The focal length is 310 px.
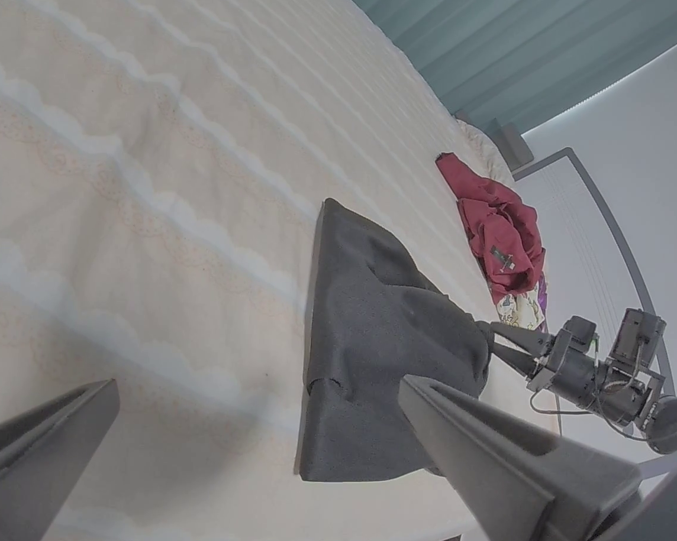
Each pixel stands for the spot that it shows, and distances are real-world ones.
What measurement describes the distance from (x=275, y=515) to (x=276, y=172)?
0.756 feet

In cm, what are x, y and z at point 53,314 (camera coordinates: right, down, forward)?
(-11.2, 2.2, 8.9)

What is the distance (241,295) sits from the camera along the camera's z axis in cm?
17.1

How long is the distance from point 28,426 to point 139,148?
0.506 ft

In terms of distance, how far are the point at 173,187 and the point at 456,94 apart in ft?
6.277

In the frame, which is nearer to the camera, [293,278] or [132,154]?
[132,154]

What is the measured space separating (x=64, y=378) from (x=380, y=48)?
1.042m

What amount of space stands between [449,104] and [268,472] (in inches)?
78.32

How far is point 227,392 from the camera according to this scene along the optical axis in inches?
5.69

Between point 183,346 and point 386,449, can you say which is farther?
point 386,449

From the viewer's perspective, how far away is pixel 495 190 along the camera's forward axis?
0.762m

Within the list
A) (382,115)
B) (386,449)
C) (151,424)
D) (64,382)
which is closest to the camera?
(64,382)

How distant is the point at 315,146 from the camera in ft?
0.952

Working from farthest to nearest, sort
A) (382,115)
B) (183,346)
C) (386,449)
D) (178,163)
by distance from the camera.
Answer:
1. (382,115)
2. (386,449)
3. (178,163)
4. (183,346)

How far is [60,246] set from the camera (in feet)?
0.317

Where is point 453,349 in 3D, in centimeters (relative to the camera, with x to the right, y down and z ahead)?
(11.7, 7.9, 31.0)

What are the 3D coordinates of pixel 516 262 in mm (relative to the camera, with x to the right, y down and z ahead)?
(348, -10, 582)

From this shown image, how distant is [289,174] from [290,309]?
114 mm

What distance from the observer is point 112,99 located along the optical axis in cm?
13.2

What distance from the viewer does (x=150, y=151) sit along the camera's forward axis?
0.147 metres

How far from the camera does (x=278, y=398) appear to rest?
0.168 m

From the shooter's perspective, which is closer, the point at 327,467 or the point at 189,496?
the point at 189,496

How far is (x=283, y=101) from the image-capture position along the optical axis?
276 mm
